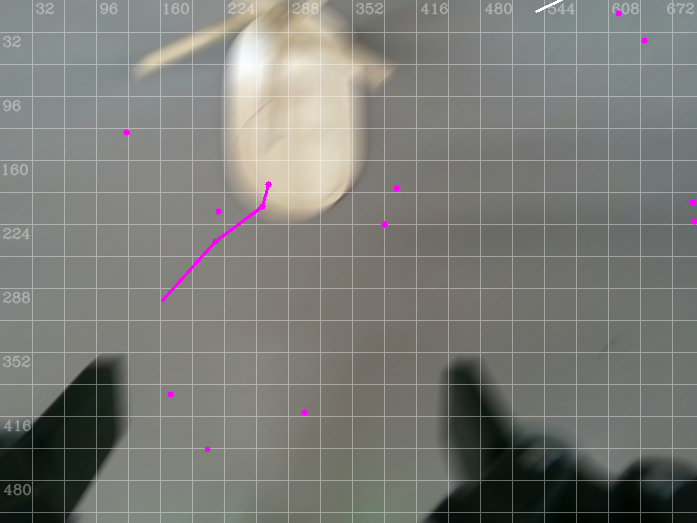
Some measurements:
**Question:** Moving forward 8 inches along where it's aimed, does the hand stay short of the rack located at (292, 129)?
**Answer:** yes

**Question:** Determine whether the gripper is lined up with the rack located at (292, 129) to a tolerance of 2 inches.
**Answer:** no

